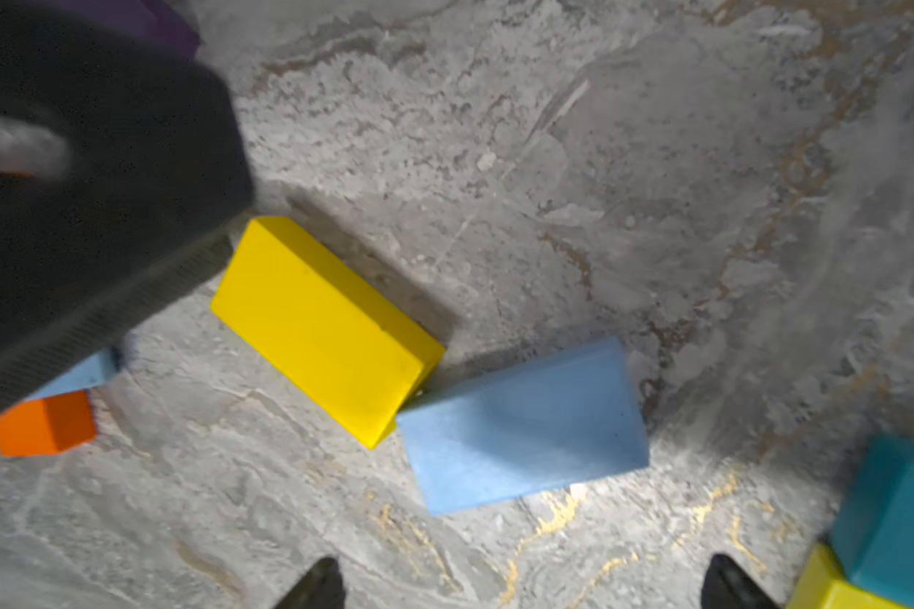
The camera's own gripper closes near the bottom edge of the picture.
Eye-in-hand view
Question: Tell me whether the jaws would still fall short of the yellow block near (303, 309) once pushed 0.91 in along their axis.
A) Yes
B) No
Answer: A)

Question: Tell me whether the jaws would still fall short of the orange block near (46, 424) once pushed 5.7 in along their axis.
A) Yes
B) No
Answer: B)

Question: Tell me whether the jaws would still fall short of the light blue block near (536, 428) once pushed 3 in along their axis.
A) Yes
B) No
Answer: B)

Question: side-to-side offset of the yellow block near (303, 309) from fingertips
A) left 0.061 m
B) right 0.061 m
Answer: A)

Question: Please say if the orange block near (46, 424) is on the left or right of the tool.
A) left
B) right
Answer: A)

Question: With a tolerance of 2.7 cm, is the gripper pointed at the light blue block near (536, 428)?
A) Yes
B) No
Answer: A)

